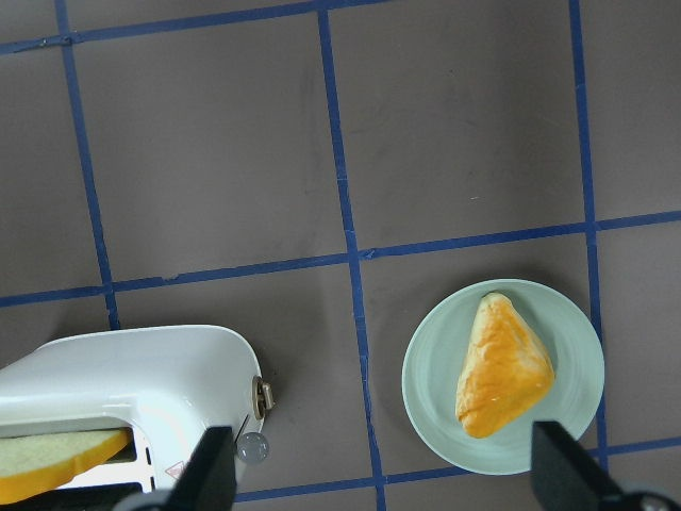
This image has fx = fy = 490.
[request] Estimate depth: pixel column 220, row 365. Measure in metres. Tell me briefly.
[reply] Roughly 0.410 m from the viewpoint.
[request] Pixel column 235, row 85 is how far from the camera? Measure in metres. Answer in a sentence.
[reply] The camera is 0.471 m from pixel column 235, row 85.
[request] How far off is pixel column 595, row 352 from whoever took this picture? Measure in metres. Tell me briefly.
[reply] 0.489 m.
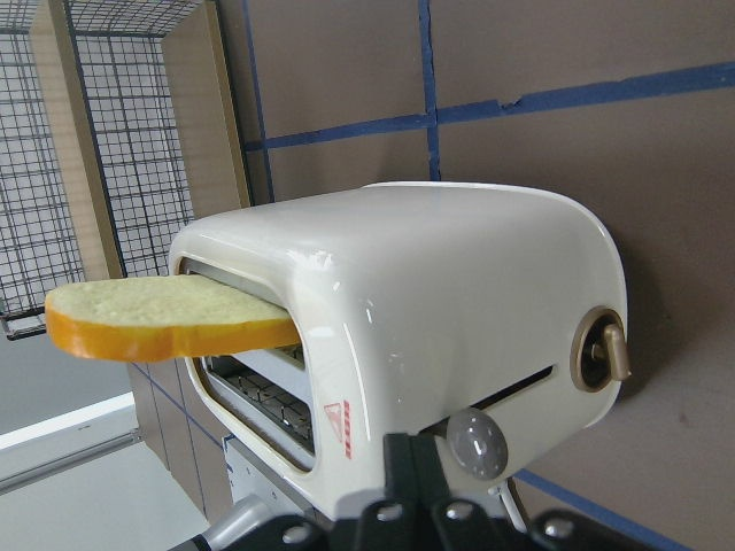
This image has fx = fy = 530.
[request] Estimate depth: pixel column 202, row 463. Measure in metres. Tell me briefly.
[reply] Roughly 1.005 m from the viewpoint.
[request] Pixel column 250, row 325 is how far from the camera? Measure in metres. Answer in a sentence.
[reply] The camera is 0.221 m from pixel column 250, row 325.
[request] How far off is pixel column 267, row 276 from whoever took this picture? Measure in metres. Tell me briefly.
[reply] 0.222 m.
